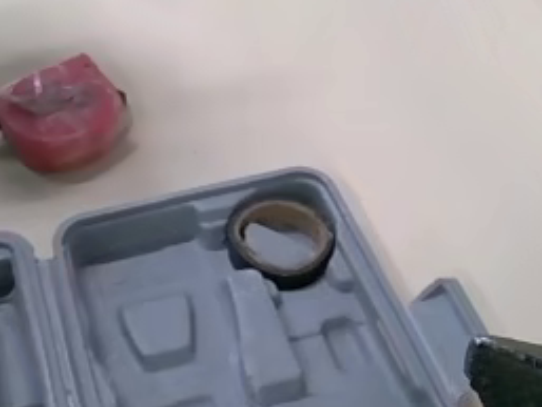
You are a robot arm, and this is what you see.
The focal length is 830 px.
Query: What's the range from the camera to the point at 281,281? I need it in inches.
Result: I'd say 13.0 in.
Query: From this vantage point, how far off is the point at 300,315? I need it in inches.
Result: Depth: 12.7 in.
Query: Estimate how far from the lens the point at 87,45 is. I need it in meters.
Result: 0.445 m or so.
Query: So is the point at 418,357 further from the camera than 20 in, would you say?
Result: No
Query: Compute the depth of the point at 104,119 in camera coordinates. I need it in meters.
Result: Close to 0.383 m.
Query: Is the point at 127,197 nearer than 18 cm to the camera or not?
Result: No
